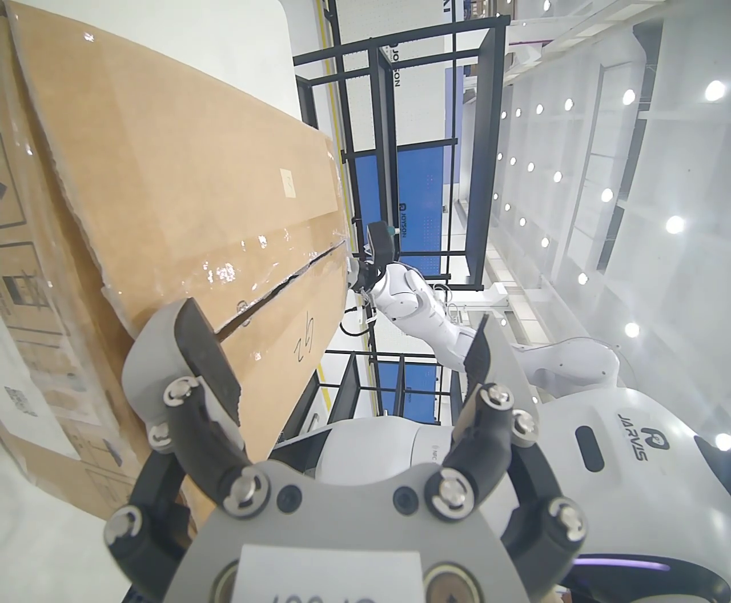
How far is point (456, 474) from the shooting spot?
0.197 ft

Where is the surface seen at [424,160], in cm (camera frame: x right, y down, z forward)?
(73.9, -145.0, 266.9)

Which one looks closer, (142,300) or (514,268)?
(142,300)

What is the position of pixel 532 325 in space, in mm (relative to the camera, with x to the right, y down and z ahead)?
(3135, 326, 4591)

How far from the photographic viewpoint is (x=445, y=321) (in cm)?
57.7

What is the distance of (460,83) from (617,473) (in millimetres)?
3058

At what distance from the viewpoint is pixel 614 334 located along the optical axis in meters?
3.841

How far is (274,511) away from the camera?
5.5 centimetres

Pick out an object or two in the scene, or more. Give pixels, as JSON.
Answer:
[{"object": "pen scrawl", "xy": [302, 342]}]

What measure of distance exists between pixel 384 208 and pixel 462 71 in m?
2.356

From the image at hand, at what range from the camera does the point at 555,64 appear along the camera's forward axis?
13.196ft

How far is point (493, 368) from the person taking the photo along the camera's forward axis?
96 mm

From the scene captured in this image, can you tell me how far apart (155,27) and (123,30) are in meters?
0.046

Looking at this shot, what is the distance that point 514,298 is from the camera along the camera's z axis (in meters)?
4.950

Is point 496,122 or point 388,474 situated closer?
point 388,474

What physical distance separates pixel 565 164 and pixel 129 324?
20.408 ft

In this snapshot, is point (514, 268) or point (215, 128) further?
point (514, 268)

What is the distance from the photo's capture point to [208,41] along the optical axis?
321 mm
